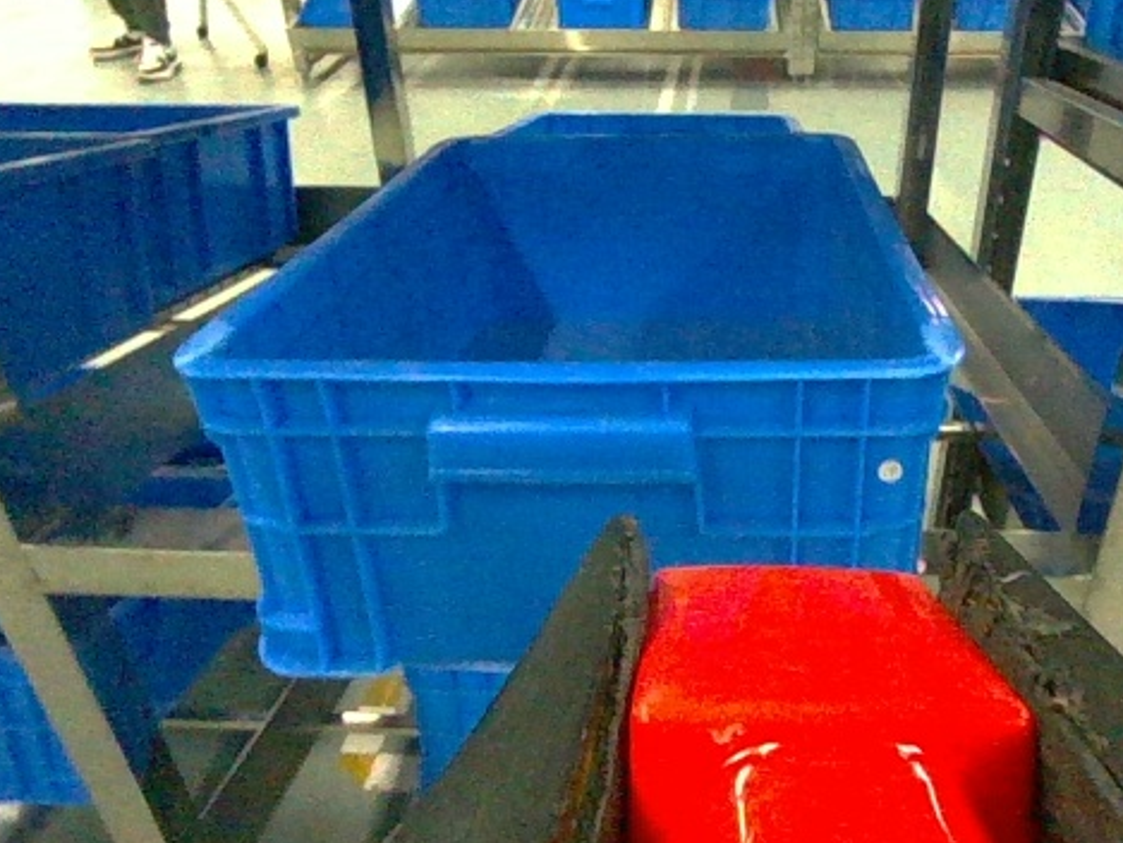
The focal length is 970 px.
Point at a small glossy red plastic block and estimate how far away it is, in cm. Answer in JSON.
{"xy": [827, 736], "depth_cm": 7.1}
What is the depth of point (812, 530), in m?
0.42
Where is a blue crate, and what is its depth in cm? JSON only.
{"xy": [693, 336], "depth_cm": 79.9}
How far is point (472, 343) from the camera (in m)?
0.77
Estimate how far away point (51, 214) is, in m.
0.76
